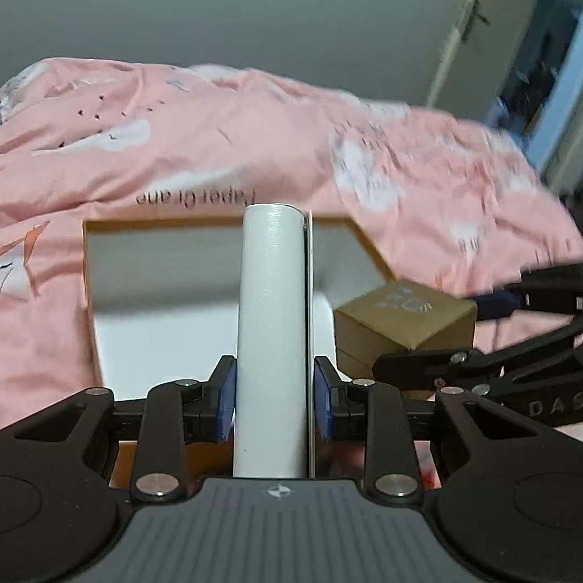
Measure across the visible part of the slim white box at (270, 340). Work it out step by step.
Physical span ≈ 2.8 cm
Opposite edges: (237, 340), (313, 342)
Span in pixels = √((313 − 237)² + (342 − 340)²) = 76 px
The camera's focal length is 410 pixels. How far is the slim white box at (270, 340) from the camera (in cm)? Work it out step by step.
Depth = focal length × physical span / span in pixels = 410 × 2.8 / 76 = 15.1 cm
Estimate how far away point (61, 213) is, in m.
0.47
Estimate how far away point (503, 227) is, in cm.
73.8
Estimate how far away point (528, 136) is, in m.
3.38
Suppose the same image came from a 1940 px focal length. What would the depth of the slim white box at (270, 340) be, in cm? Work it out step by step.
Depth = focal length × physical span / span in pixels = 1940 × 2.8 / 76 = 71.5 cm
